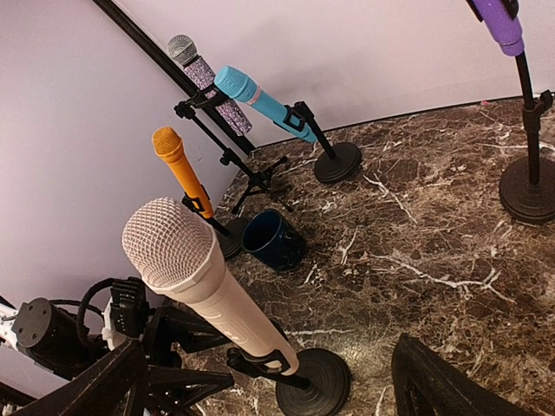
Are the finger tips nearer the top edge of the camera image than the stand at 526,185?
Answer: No
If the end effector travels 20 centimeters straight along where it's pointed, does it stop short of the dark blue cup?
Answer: Yes
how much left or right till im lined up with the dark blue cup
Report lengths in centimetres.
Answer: Right by 2.0 centimeters
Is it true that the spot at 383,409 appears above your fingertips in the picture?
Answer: No
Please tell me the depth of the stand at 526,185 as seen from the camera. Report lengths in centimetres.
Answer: 30.0 centimeters
